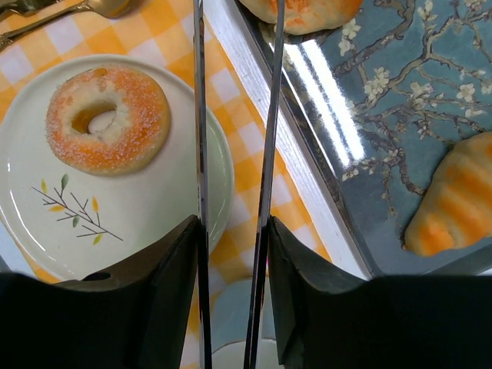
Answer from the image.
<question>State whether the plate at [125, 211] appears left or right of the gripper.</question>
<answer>Left, judging by the image.</answer>
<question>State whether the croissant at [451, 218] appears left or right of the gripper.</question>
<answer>Right, judging by the image.</answer>
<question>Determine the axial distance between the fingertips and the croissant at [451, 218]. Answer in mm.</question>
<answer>Looks like 54 millimeters.</answer>
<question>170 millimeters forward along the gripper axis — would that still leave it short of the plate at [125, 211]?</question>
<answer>no</answer>
